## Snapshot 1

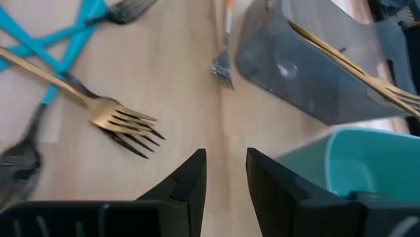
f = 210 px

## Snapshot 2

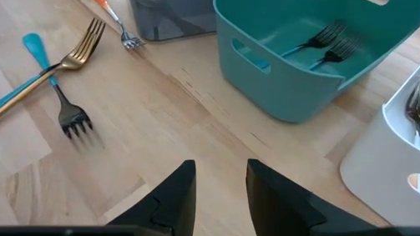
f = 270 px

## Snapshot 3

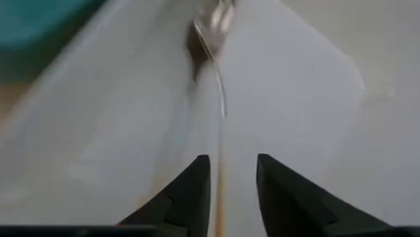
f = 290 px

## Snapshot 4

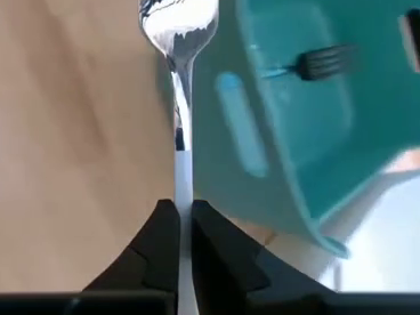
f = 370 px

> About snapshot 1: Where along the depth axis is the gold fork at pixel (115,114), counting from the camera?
Roughly 169 millimetres
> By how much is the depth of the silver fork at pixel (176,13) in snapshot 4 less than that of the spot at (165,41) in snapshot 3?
48 millimetres
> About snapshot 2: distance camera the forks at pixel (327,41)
Roughly 349 millimetres
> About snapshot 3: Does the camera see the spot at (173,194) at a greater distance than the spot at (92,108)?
No
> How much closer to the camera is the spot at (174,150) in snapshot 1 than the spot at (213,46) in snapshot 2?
156 millimetres
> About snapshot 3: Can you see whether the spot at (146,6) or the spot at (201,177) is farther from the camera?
The spot at (146,6)
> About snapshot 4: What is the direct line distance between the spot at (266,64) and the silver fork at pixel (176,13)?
Roughly 170 millimetres
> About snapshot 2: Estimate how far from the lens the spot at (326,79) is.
Roughly 204 millimetres
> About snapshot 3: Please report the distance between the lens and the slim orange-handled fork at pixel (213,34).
Roughly 163 millimetres
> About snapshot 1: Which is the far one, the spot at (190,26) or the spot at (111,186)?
The spot at (190,26)
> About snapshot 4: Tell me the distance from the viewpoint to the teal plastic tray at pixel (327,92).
Roughly 315 millimetres
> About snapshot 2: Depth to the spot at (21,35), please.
Roughly 333 millimetres
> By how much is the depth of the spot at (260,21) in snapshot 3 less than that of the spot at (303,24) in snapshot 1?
160 millimetres
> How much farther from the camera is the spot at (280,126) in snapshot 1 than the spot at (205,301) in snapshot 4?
163 millimetres
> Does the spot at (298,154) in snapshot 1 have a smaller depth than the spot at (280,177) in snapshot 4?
No
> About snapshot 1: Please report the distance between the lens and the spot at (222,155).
Roughly 206 millimetres
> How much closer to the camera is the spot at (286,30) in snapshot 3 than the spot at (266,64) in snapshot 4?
94 millimetres
